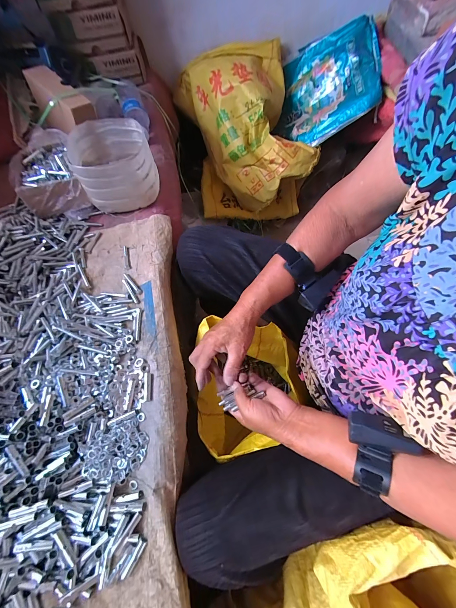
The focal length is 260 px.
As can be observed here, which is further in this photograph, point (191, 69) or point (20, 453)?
point (191, 69)

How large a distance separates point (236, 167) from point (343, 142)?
403 millimetres

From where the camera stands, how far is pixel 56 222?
55.2cm

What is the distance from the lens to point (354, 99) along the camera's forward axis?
2.475ft

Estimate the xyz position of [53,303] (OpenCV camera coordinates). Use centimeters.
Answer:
(-32.3, 0.0, 47.2)

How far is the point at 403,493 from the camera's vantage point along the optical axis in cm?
27.2

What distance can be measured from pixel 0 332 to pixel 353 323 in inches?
22.07

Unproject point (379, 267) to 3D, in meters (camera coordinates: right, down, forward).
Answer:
(0.165, -0.040, 0.278)

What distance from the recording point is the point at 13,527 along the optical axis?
0.31 metres

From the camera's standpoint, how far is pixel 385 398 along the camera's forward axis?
11.76 inches

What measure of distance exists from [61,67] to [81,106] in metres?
0.24

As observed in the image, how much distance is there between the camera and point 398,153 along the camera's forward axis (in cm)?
24.7

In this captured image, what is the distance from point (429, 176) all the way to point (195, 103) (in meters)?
0.89

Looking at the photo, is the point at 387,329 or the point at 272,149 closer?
the point at 387,329

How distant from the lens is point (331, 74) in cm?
79.9

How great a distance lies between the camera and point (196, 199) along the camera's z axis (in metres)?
1.03

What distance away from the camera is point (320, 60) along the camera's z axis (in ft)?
2.67

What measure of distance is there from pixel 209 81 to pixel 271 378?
888 millimetres

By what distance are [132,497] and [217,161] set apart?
0.92 metres

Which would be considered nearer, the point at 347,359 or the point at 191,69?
the point at 347,359

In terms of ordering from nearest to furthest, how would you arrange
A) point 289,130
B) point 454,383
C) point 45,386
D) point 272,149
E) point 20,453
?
1. point 454,383
2. point 20,453
3. point 45,386
4. point 272,149
5. point 289,130

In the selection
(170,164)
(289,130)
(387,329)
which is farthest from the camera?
(289,130)

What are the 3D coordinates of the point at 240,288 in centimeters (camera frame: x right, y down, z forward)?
(2.5, -2.9, 48.6)
